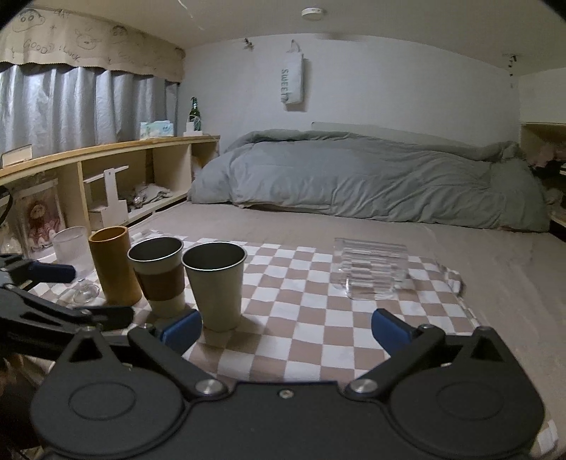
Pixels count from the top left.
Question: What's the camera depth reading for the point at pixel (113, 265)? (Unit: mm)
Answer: 335 millimetres

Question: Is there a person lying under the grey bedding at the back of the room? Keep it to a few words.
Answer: No, nobody's there.

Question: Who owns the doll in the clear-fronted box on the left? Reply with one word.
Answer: Unknown

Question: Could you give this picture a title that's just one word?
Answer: Bedroom

